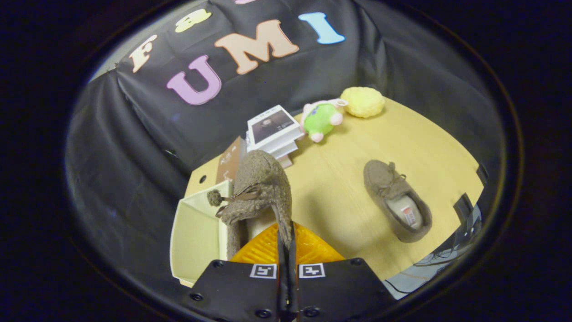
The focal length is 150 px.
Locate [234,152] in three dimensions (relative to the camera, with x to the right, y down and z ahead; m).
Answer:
(-0.200, -0.040, 0.558)

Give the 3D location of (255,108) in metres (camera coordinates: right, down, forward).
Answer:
(-0.171, -0.342, 0.791)

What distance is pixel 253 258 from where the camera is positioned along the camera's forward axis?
0.077 metres

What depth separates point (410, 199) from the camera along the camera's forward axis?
21.2cm

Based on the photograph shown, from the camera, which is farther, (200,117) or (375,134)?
(200,117)

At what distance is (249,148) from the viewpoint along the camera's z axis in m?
0.534

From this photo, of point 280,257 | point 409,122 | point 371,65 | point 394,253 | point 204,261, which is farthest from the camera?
point 371,65

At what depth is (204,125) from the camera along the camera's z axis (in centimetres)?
79.9

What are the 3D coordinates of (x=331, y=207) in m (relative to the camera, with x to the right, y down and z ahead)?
(0.112, 0.131, 0.345)

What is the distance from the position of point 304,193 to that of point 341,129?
304 mm

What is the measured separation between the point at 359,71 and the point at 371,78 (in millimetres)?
105

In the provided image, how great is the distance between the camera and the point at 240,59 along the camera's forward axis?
567mm

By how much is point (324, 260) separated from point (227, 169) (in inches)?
19.75

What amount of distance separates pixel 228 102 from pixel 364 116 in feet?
2.241

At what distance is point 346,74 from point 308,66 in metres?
0.225

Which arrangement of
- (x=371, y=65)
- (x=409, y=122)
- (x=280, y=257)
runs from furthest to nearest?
(x=371, y=65), (x=409, y=122), (x=280, y=257)

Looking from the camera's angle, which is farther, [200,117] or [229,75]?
[200,117]

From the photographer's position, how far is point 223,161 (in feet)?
1.933

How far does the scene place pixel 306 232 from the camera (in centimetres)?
11.4

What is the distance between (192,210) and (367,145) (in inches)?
22.54

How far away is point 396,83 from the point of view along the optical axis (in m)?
0.653

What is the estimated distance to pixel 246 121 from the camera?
33.02 inches
